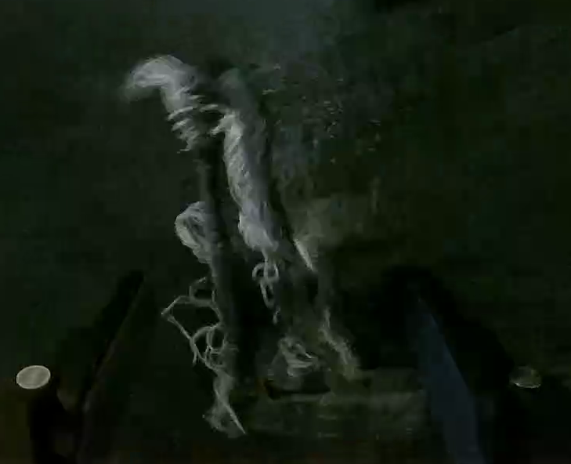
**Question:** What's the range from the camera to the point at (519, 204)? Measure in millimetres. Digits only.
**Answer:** 108

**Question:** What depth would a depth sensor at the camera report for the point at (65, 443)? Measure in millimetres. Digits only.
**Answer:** 73

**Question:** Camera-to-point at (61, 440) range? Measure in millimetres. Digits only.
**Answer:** 73

